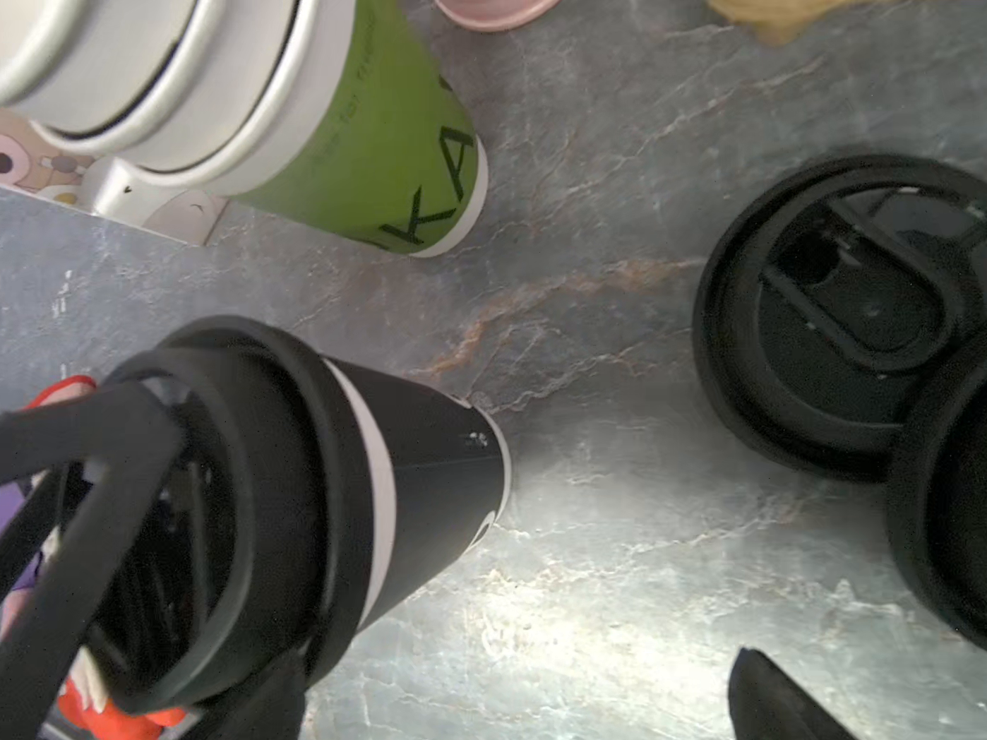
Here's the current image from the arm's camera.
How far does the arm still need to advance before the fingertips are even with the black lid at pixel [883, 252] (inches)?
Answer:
2.7
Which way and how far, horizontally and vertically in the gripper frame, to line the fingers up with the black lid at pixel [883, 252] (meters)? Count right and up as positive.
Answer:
[0.098, 0.066]
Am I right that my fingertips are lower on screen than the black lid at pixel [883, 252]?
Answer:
yes
